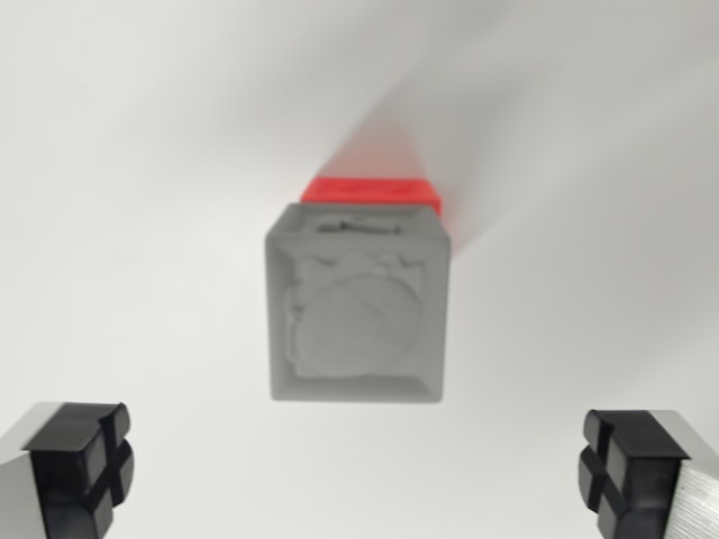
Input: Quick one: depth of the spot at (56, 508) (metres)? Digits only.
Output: 0.091
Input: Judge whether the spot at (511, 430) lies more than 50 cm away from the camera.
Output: No.
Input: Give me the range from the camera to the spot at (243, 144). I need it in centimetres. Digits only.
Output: 26.1
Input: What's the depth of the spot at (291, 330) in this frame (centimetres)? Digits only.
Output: 17.2
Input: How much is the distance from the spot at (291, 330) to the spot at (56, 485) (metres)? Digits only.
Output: 0.087
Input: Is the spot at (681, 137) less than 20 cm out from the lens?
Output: No.
